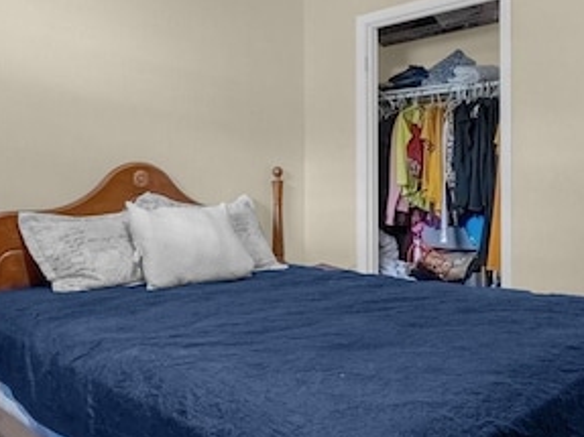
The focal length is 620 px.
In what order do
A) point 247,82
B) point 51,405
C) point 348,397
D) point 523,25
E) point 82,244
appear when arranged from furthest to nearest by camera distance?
point 247,82
point 523,25
point 82,244
point 51,405
point 348,397

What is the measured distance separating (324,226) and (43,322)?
2278 mm

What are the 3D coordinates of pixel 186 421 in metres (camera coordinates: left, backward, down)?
(0.22, -1.25, 0.41)

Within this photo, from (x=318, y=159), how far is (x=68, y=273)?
1.94 m

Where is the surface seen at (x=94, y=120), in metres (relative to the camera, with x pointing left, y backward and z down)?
(0.95, -2.88, -0.47)

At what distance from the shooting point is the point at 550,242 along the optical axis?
3029mm

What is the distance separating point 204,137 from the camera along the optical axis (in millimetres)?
3381

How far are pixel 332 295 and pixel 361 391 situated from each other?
43.7 inches

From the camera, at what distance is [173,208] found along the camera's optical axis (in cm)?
279

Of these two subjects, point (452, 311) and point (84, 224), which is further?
point (84, 224)

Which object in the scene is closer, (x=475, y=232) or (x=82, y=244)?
(x=82, y=244)

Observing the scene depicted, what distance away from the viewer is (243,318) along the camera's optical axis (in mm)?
1938

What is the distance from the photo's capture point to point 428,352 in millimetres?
1550

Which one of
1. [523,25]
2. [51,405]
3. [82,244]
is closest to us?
[51,405]

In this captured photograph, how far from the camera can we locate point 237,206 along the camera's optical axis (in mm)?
3097

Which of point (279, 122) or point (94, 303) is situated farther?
point (279, 122)

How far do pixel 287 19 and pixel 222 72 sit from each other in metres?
0.68

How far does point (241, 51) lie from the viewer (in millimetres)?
3563

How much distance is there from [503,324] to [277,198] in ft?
6.70

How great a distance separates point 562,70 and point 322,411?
2.40m

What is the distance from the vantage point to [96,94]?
2.89 meters

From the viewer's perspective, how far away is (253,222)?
3124 mm

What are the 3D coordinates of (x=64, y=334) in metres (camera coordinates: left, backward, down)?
(0.67, -1.76, 0.34)
